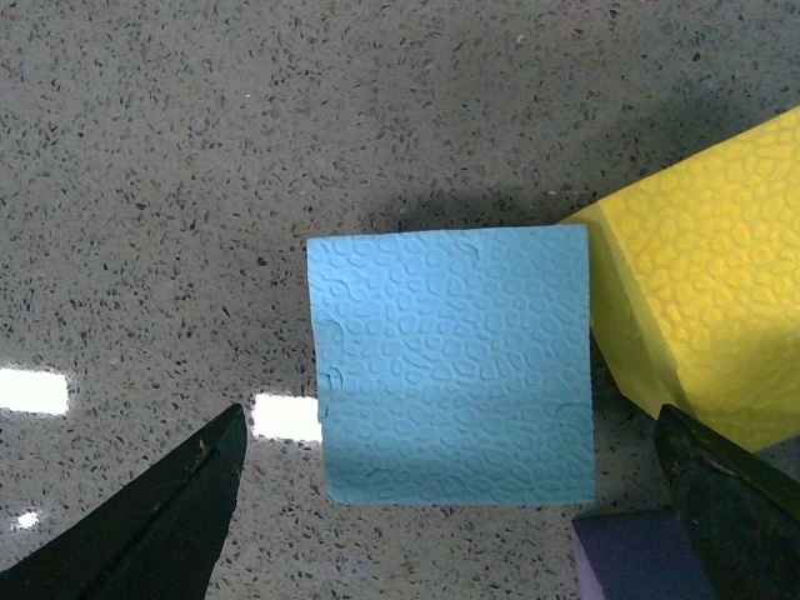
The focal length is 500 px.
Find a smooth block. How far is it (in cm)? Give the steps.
Position in the image: (451, 334)
Edges: (447, 231), (456, 502)
Apparent span = sqrt((456 - 447)**2 + (502 - 231)**2) = 271 px
Actual span ~ 5.6 cm
Distance from the camera = focal length * actual span / apparent span = 500 * 5.6 / 271 = 10.3 cm
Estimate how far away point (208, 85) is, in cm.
16.8
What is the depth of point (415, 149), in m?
0.160
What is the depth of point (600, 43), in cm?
15.1
